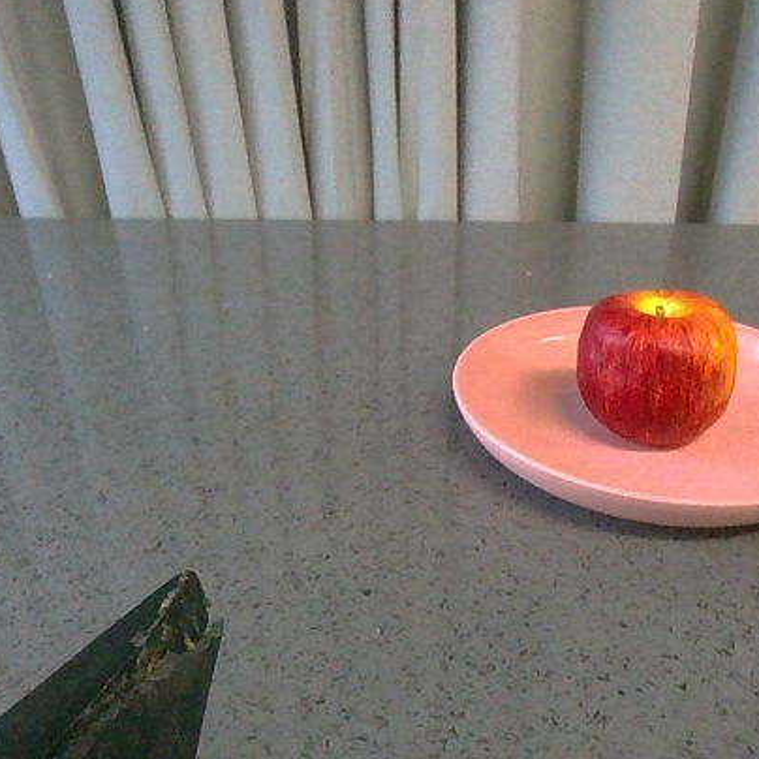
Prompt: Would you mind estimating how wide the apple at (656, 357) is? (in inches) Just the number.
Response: 2.7

